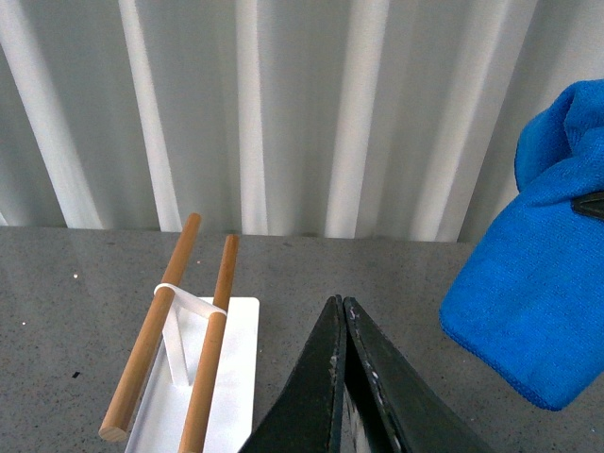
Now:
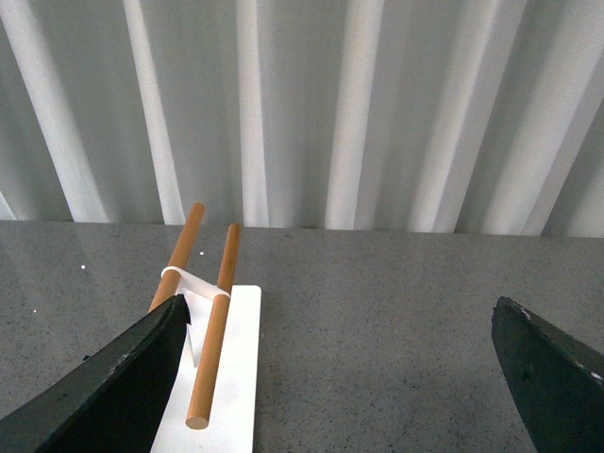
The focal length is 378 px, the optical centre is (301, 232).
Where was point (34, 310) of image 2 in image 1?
[23, 323]
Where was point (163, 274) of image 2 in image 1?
[156, 291]
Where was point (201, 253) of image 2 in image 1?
[198, 262]
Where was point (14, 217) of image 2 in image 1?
[5, 222]
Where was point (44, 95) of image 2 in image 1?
[37, 99]
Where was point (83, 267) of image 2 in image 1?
[75, 276]
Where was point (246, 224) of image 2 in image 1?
[245, 231]
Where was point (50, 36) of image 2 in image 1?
[42, 37]
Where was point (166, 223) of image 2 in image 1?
[162, 230]
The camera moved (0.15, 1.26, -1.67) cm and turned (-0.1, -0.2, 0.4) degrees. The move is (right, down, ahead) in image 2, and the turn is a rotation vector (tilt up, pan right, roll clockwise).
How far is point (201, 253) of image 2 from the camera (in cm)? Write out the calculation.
Match in image 1: (198, 262)
Lens distortion: small
With the camera's turn undone = (198, 262) rotated by (0.1, 0.2, -0.4) degrees = (200, 262)
Shift in y = 262 - 253 = 9 px, too small to triangulate
Depth ≈ 59.3 cm
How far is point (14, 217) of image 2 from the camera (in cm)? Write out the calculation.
Match in image 1: (5, 222)
Lens distortion: small
With the camera's turn undone = (5, 222) rotated by (0.1, 0.2, -0.4) degrees = (7, 223)
Shift in x = 7 - 14 = -7 px, too small to triangulate
Depth ≈ 65.8 cm
